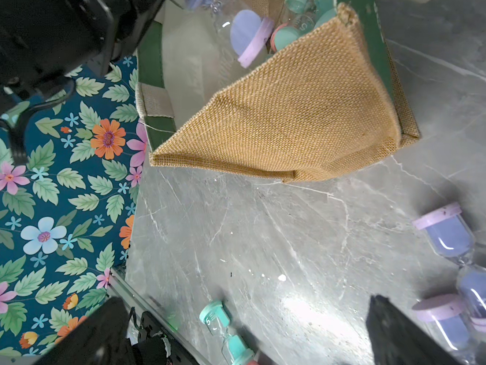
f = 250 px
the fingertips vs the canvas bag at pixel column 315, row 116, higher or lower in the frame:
lower
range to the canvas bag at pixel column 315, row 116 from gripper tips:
15.1 cm
